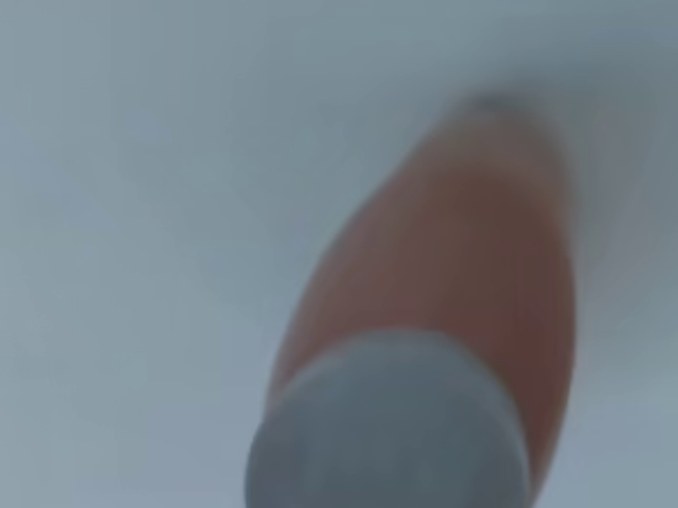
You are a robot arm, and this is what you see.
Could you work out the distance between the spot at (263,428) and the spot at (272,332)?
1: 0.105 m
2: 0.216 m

1

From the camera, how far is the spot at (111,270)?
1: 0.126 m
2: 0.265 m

2

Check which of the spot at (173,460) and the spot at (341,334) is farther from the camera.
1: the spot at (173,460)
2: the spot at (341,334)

1

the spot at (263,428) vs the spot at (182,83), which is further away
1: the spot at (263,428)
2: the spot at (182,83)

2

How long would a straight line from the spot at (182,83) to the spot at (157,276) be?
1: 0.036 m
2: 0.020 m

1

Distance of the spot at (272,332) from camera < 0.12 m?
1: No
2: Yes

1

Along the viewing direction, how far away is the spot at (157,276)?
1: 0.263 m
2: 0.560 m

1

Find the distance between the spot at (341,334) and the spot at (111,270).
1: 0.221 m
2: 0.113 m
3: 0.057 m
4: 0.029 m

2

